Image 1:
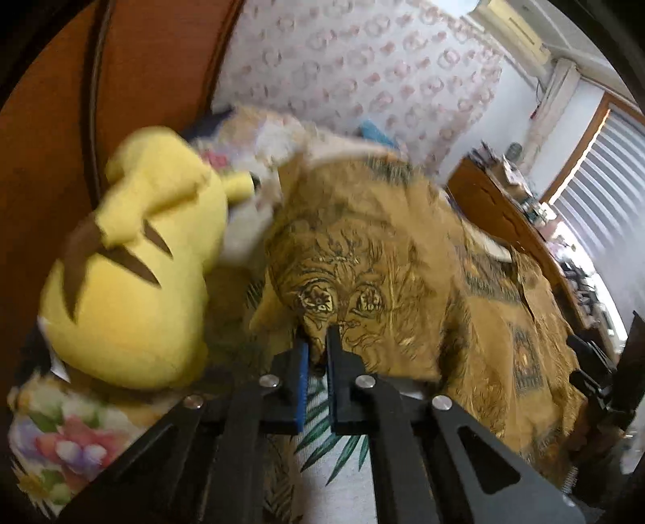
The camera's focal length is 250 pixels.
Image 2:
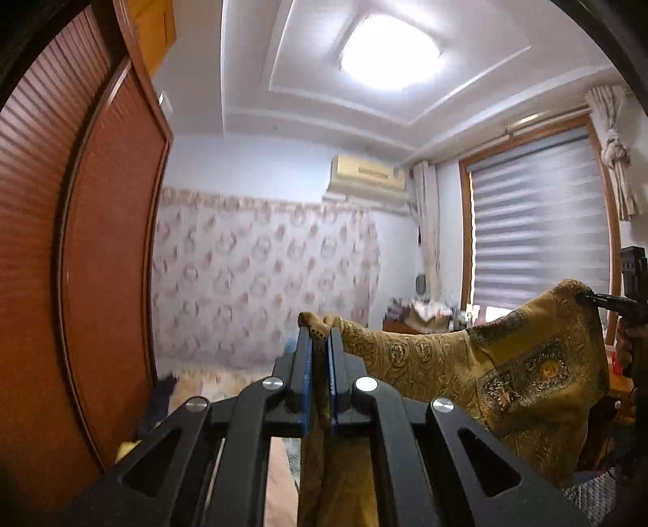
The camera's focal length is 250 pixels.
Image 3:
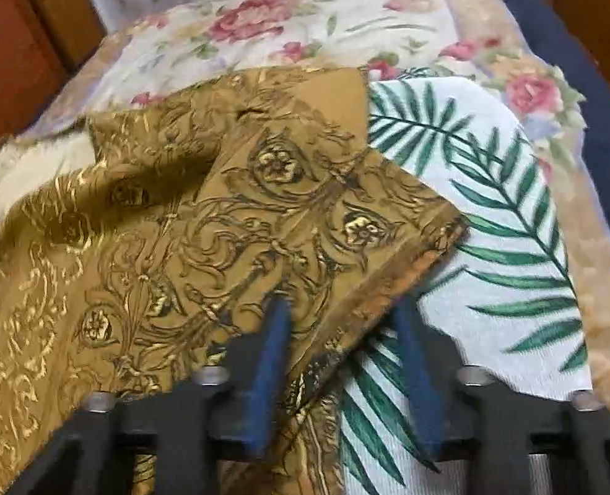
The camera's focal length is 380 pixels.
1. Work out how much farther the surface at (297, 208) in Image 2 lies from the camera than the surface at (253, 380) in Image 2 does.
88.4 cm
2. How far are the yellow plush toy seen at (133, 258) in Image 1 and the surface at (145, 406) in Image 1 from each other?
19.3 cm
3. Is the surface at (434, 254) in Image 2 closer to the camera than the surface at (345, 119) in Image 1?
nope
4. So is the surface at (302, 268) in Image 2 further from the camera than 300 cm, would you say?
nope
